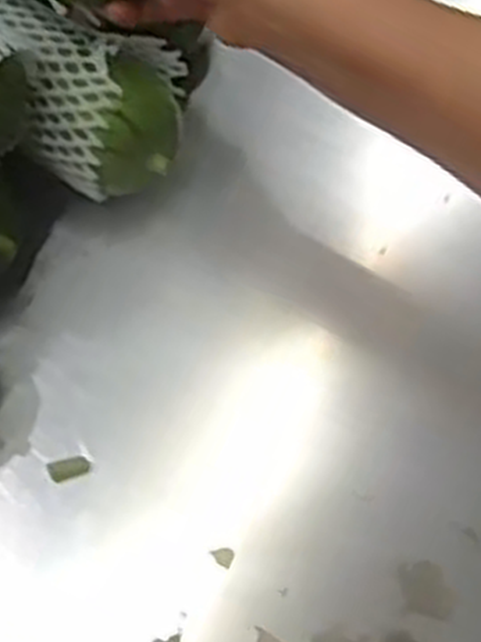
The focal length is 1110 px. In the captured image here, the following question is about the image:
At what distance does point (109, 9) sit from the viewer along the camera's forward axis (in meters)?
0.563

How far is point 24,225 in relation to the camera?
602 millimetres

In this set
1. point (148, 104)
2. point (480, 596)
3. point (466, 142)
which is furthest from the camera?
point (148, 104)

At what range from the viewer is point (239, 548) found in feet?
1.839

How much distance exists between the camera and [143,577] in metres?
0.560

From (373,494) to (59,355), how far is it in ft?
0.620

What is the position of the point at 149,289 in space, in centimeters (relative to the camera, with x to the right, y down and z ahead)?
(-5.1, -1.7, 62.8)

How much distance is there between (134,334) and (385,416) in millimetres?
147

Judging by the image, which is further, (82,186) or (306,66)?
(82,186)

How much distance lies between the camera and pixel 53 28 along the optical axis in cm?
60.3

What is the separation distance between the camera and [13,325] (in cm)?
62.6

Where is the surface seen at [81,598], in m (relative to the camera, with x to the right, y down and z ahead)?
(-0.081, 0.141, 0.558)

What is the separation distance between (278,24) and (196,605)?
0.281m

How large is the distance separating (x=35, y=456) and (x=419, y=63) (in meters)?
0.282

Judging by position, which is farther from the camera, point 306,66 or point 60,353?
point 60,353

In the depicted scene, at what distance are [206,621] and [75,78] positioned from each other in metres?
0.287

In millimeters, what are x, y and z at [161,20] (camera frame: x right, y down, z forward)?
(-39, -152, 581)

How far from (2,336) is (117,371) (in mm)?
69

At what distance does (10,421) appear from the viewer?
1.985 ft

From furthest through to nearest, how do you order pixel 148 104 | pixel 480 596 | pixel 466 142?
1. pixel 148 104
2. pixel 480 596
3. pixel 466 142

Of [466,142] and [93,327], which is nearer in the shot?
[466,142]

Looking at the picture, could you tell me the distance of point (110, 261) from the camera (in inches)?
25.23

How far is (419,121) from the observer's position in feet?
1.588
